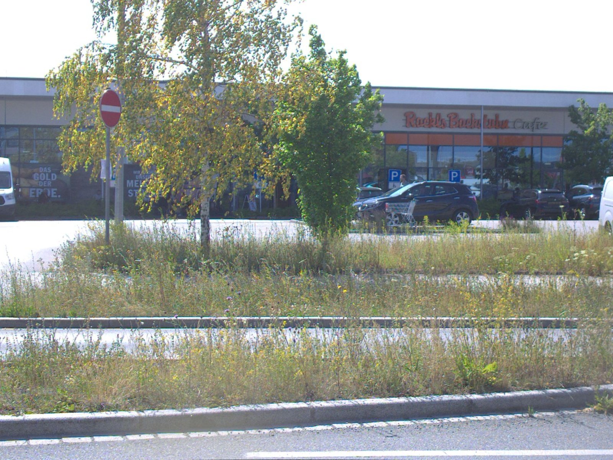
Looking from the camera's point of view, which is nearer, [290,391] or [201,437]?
[201,437]

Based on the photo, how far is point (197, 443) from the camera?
24.3 feet

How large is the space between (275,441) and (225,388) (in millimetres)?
867

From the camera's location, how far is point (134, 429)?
748cm

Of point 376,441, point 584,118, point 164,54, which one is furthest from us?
point 584,118

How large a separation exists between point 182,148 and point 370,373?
13394mm

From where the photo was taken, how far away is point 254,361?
821 centimetres

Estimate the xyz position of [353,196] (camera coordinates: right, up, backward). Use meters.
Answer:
(1.00, 0.71, -27.92)

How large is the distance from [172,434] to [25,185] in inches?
1919

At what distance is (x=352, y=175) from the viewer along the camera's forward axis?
27672 mm

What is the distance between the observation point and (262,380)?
8101 mm

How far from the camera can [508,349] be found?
9.03 m

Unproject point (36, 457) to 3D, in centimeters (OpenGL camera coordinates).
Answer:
(-145, -121, -703)

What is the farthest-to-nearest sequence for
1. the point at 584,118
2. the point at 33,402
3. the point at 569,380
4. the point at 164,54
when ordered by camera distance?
1. the point at 584,118
2. the point at 164,54
3. the point at 569,380
4. the point at 33,402

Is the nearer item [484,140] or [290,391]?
[290,391]

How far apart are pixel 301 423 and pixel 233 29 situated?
14.2 meters

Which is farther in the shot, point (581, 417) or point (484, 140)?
point (484, 140)

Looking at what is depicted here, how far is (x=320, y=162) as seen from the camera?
28.2 m

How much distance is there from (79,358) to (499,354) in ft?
9.36

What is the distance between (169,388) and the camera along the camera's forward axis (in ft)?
26.6

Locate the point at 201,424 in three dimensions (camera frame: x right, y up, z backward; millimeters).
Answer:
(-609, -1118, -7616)

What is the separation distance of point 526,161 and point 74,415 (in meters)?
70.7

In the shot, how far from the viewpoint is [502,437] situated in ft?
25.5
